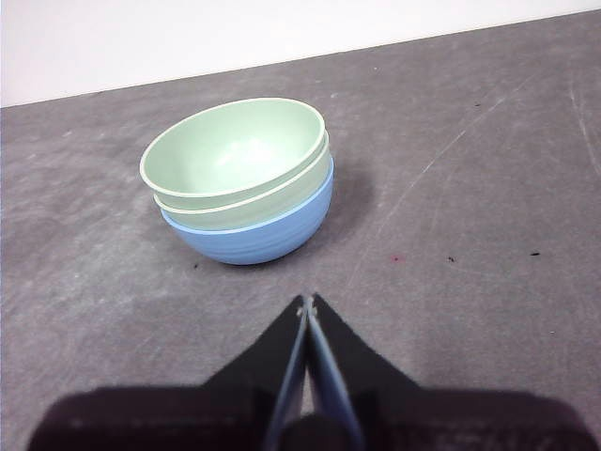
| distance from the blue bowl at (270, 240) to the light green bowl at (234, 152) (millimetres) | 128 |
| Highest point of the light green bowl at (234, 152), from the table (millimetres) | 88 |
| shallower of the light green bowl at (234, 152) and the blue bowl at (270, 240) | blue bowl |
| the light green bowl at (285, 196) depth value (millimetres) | 270 |
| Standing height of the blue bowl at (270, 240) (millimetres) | 53 |
